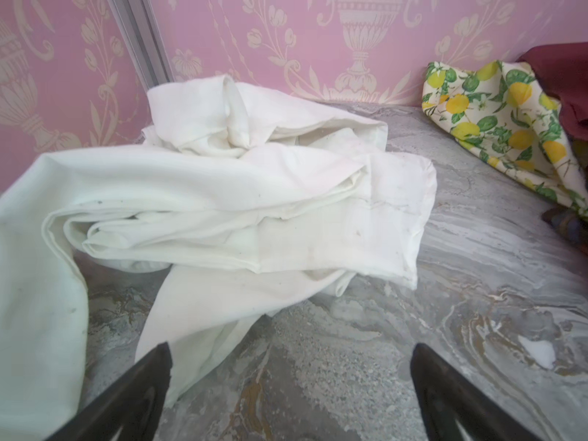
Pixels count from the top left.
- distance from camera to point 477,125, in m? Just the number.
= 0.294
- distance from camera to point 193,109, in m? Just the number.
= 0.150
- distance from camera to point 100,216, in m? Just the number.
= 0.150
